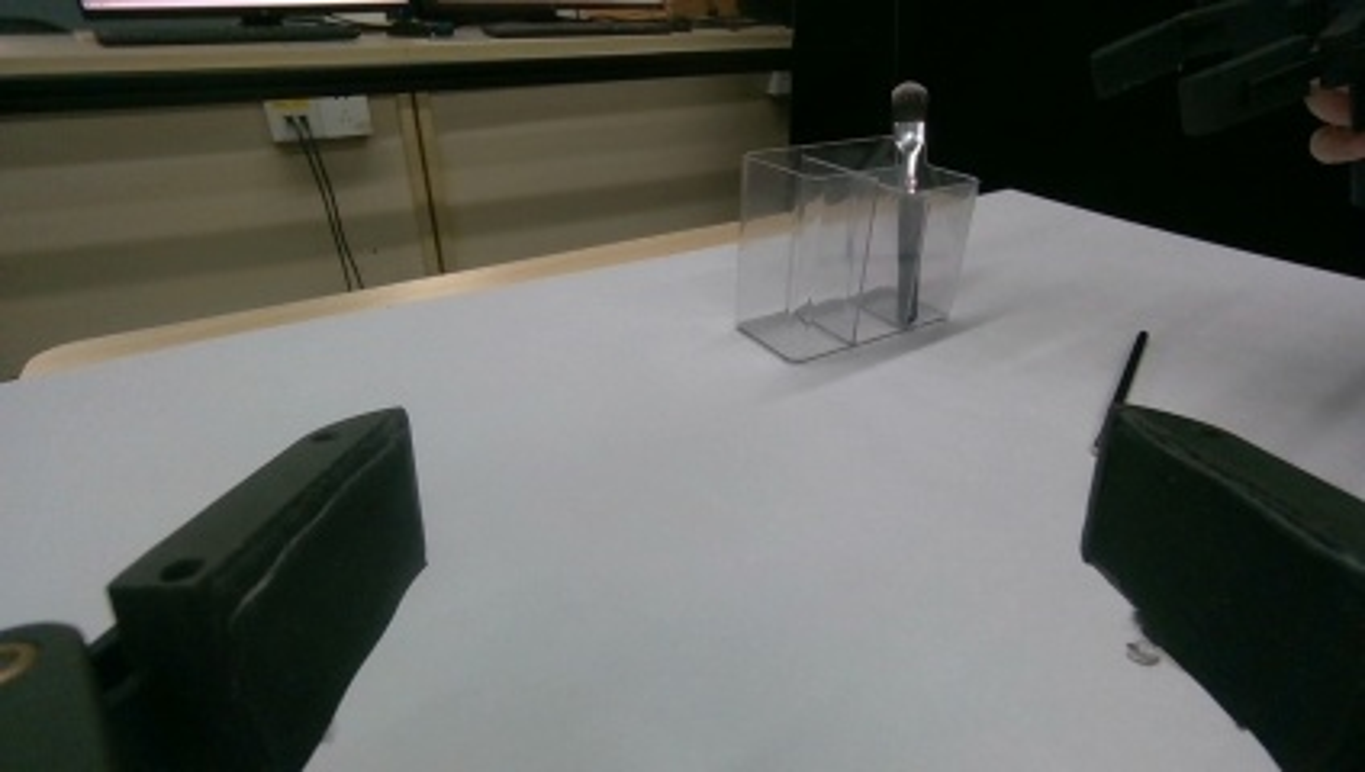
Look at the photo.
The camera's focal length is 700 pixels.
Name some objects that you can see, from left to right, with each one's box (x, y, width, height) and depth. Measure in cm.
black keyboard: [93, 23, 268, 22], 141.2 cm
white power outlet: [264, 96, 109, 49], 127.4 cm
clear plastic organizer: [737, 138, 242, 225], 35.2 cm
makeup brush: [892, 80, 35, 245], 40.0 cm

